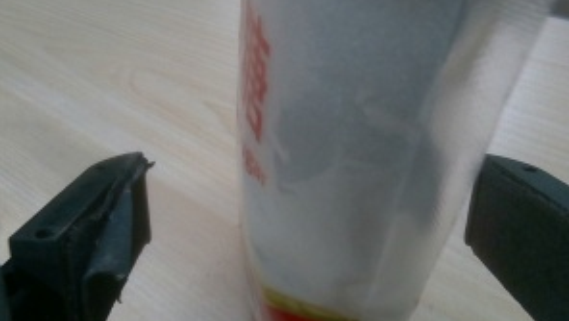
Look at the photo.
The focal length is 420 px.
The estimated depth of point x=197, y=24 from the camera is 14.4 inches.
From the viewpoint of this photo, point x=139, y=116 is 10.0 inches away.
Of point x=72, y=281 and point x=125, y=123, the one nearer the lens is point x=72, y=281.
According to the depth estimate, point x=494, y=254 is 3.3 inches from the camera.
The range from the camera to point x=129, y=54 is 12.5 inches.
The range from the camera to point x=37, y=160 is 8.6 inches.
